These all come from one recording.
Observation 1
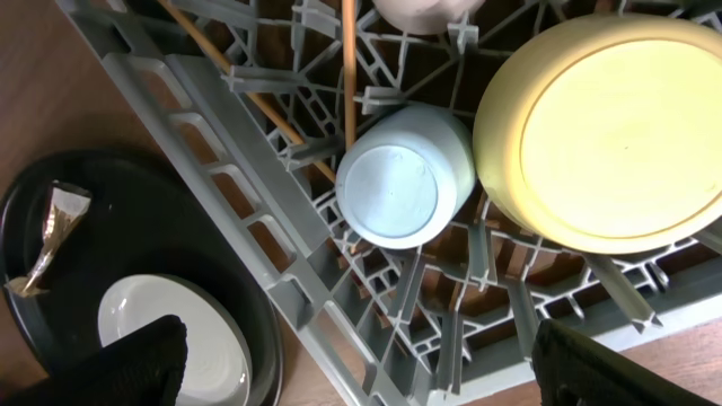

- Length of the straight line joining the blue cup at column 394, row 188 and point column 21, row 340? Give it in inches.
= 23.3
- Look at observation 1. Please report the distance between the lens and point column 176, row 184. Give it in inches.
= 13.0
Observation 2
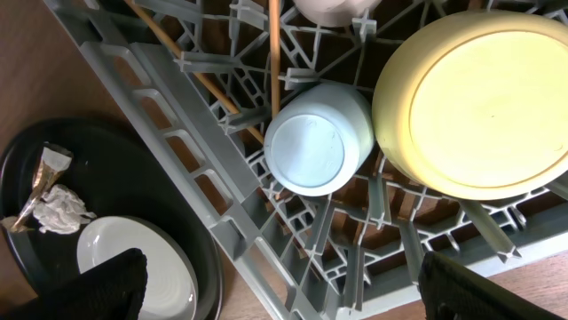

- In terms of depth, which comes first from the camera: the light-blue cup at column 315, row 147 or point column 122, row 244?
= light-blue cup at column 315, row 147
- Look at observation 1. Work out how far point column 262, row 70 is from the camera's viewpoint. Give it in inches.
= 8.8
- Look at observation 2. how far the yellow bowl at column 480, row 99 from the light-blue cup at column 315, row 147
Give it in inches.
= 3.6
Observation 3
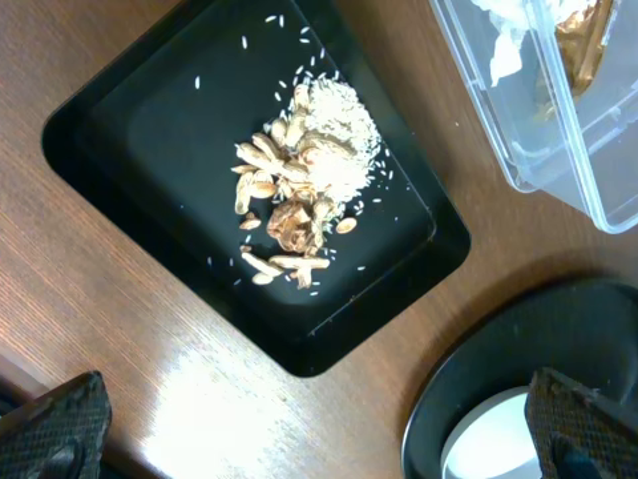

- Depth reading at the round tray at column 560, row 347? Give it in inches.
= 19.5
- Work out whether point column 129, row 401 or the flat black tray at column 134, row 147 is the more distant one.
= point column 129, row 401
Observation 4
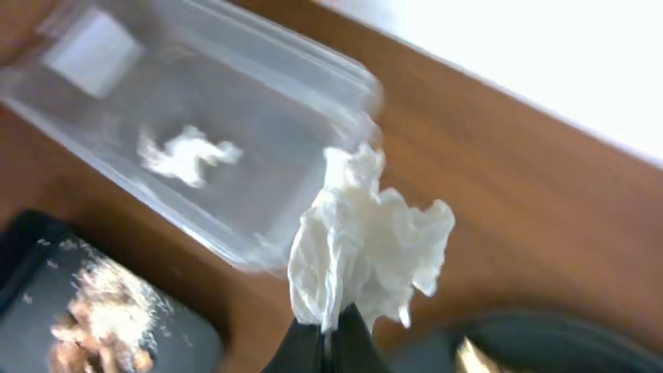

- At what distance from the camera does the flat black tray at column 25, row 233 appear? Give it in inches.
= 13.7
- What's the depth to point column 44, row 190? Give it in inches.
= 15.5
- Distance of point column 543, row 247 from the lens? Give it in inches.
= 12.6
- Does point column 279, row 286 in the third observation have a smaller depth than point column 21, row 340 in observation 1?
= yes
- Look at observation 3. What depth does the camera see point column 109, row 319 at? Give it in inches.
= 13.0
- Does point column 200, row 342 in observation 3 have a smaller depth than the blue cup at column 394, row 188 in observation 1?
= no
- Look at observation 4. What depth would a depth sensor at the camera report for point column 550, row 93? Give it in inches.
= 14.3
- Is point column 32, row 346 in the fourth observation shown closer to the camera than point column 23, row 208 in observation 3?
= no
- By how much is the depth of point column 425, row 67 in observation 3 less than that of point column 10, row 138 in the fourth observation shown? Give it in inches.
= 4.1
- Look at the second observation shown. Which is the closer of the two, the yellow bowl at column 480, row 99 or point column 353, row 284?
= yellow bowl at column 480, row 99
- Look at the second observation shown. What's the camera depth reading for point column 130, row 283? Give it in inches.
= 3.3
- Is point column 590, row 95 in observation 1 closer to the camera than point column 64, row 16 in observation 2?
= yes
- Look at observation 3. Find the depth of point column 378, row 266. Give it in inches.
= 14.8
